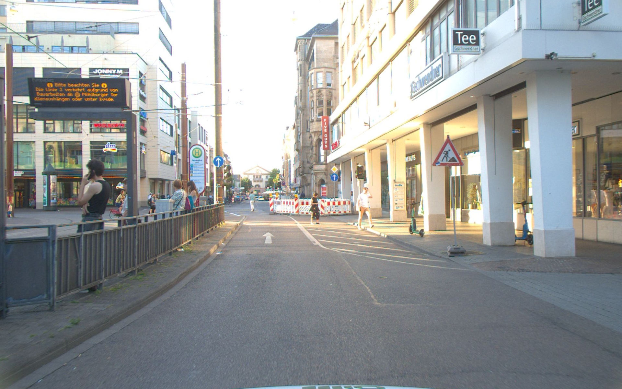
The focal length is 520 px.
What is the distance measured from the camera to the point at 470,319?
6.53 meters

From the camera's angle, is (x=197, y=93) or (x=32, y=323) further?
(x=197, y=93)

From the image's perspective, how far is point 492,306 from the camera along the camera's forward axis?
7.34 m

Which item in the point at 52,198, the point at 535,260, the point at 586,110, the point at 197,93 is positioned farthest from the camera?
the point at 52,198

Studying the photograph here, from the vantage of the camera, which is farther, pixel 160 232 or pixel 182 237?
pixel 182 237

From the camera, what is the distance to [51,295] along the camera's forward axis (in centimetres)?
603

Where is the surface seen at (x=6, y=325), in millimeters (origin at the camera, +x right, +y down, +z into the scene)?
(-3277, 1354, 5532)

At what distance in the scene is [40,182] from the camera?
6468 cm

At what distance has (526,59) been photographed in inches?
444

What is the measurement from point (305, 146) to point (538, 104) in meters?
67.9

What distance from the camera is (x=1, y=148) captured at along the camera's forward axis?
5.72m

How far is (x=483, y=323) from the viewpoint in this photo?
6.38 metres

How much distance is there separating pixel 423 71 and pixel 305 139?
61.9 m

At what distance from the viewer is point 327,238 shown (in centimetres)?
1947

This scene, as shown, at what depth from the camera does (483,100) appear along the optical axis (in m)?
15.3

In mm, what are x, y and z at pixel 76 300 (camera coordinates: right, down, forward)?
(-3160, 1375, 6916)

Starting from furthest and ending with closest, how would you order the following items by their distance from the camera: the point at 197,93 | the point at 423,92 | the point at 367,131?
the point at 197,93
the point at 367,131
the point at 423,92

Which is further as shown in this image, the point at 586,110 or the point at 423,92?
the point at 423,92

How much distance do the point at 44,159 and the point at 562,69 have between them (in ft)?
192

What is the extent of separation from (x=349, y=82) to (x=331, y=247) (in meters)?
28.0

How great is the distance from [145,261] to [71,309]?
10.5ft

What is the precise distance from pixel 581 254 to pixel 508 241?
7.79 feet

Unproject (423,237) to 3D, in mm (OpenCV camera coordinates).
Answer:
(3804, 1553, 18540)
